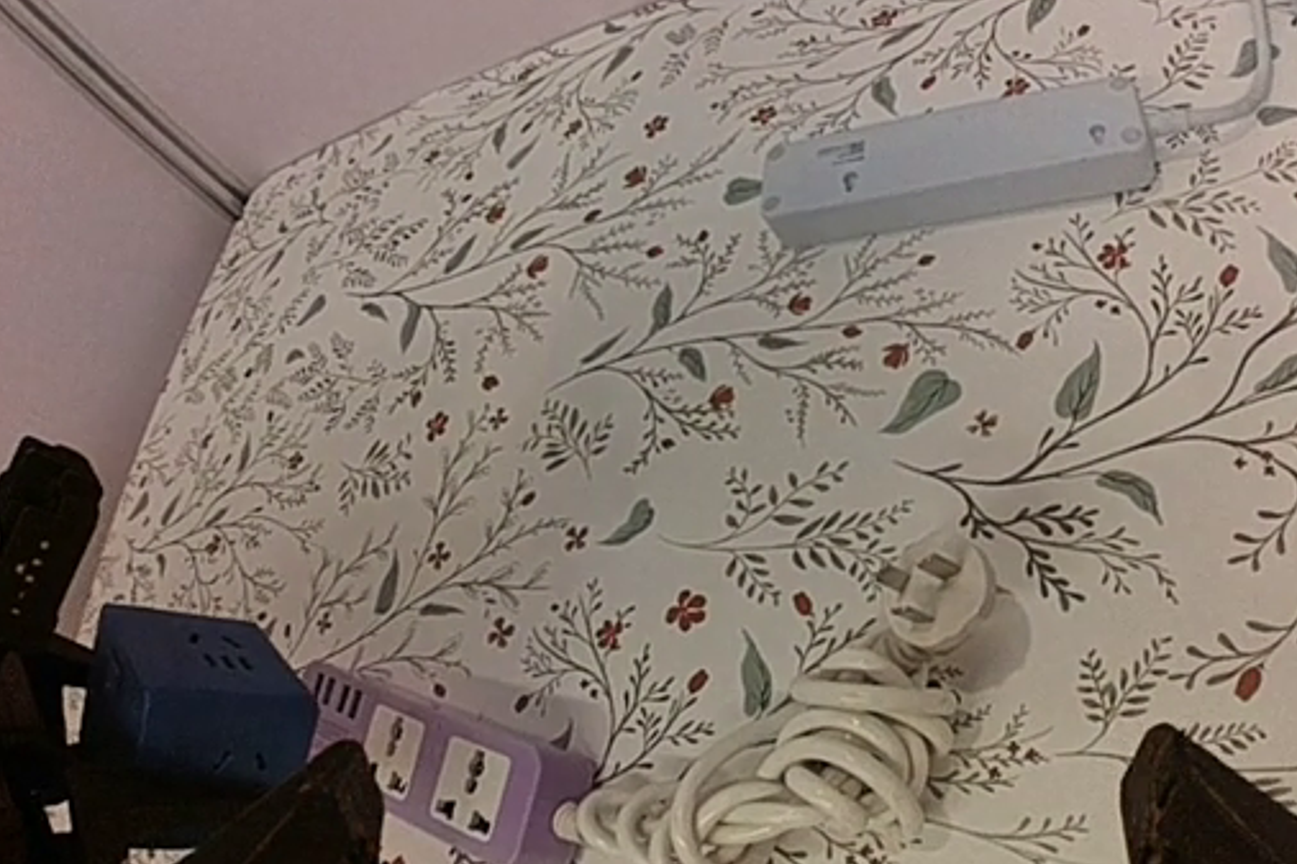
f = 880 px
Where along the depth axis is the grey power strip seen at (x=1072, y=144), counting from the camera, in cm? Approximately 32.6 centimeters.
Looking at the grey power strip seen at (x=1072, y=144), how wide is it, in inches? Maybe 1.8 inches.
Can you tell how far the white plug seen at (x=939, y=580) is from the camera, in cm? That's 24.4 centimeters.
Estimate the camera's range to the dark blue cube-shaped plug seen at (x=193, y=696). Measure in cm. Roughly 20.0 centimeters.
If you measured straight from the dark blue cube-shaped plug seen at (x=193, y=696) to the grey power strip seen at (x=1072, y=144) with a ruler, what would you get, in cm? About 36.1 centimeters.
